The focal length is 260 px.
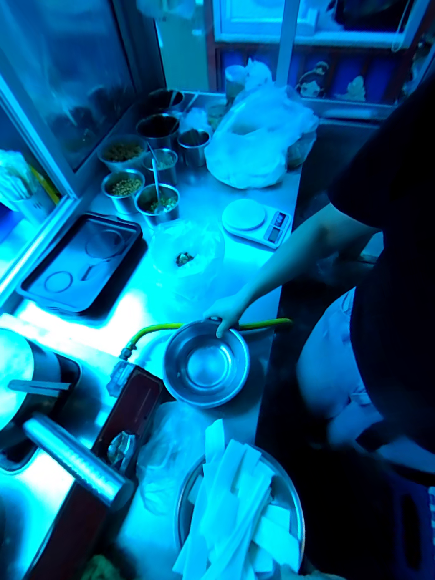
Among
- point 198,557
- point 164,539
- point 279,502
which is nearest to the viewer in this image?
point 198,557

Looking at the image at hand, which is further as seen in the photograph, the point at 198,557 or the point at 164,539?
the point at 164,539

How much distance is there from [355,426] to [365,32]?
2.24 m

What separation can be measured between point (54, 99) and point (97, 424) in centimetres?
117.6

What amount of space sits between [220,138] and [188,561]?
0.98m

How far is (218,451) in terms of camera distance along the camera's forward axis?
1.452ft

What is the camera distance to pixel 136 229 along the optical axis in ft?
2.54

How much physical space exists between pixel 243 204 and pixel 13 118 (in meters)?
0.65

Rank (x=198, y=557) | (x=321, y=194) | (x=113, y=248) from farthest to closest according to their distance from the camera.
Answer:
(x=321, y=194) > (x=113, y=248) > (x=198, y=557)

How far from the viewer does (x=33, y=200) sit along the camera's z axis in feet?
2.57

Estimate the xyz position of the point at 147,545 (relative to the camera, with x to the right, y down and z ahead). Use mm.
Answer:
(-123, 453, 466)

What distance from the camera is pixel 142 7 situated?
0.84 meters

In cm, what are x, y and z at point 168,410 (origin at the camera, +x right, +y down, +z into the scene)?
(-9.5, 23.6, 51.3)

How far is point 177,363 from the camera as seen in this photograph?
57.8cm

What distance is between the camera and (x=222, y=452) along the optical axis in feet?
1.45

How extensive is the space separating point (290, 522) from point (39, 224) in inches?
38.76

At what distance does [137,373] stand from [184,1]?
119.8cm

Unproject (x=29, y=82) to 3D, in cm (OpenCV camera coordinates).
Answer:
(-64.5, -71.3, 90.2)

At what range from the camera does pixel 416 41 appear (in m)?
1.46

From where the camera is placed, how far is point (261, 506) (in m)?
0.42

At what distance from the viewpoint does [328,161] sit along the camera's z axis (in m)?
1.11

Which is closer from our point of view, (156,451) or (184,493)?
(184,493)

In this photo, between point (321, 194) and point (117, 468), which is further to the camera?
point (321, 194)
